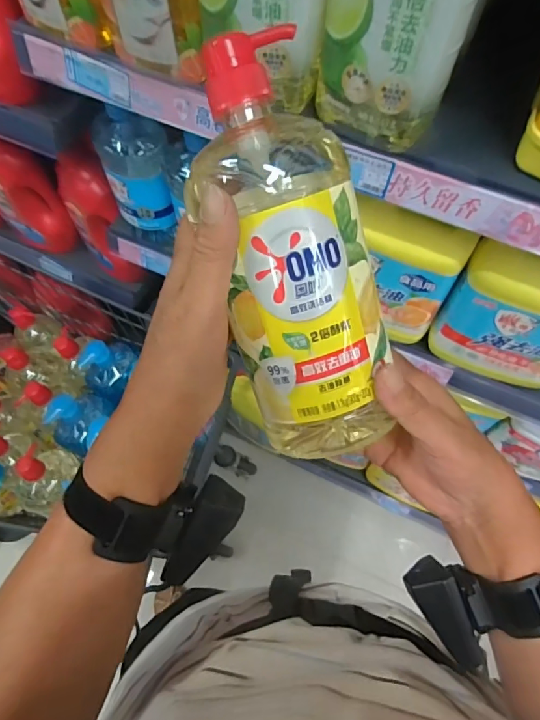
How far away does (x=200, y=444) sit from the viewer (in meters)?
0.998

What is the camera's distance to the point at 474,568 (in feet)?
1.031

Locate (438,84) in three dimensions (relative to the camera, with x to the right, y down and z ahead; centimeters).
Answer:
(14.1, -23.1, 38.1)

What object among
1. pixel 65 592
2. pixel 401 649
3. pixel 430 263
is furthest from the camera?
pixel 430 263

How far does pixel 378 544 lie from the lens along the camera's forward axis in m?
1.223

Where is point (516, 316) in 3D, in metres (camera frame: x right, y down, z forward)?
(0.285, -0.051, 0.526)

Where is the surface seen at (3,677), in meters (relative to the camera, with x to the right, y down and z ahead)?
(-0.140, 0.167, 0.239)

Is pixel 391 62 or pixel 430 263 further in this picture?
pixel 430 263

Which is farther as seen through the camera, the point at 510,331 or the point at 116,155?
the point at 116,155

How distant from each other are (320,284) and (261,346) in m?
0.052

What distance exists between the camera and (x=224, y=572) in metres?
1.221

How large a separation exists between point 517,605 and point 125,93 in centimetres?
58.3

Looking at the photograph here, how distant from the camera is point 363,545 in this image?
4.070ft

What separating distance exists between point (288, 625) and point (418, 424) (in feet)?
0.573

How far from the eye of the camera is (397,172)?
1.411ft

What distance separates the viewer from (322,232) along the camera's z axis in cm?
25.1

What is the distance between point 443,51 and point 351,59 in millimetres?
71

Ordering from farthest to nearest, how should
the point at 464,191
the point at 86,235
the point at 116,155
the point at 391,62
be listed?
1. the point at 86,235
2. the point at 116,155
3. the point at 464,191
4. the point at 391,62

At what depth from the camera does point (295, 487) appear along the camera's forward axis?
1.319 metres

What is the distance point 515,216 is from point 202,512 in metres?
0.373

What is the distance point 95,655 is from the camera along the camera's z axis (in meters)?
0.270

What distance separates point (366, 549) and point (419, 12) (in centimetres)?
120.0

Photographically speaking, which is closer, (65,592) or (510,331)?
(65,592)
